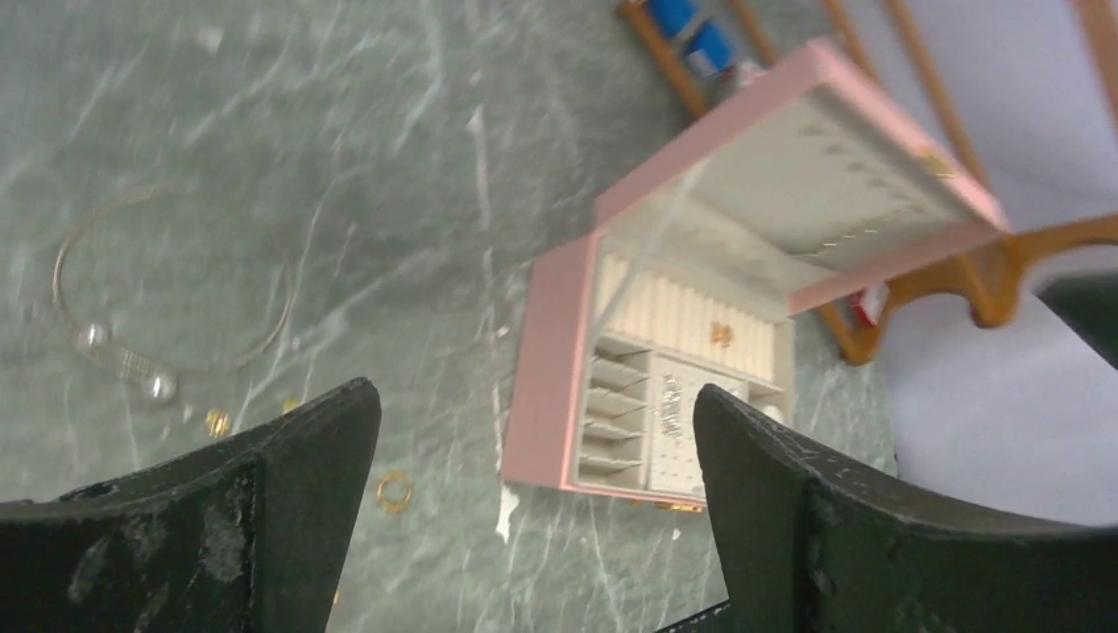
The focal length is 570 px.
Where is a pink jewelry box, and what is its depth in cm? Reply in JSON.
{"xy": [802, 198], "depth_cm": 38.6}
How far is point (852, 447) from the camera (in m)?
0.69
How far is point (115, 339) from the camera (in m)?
0.29
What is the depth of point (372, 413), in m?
0.14
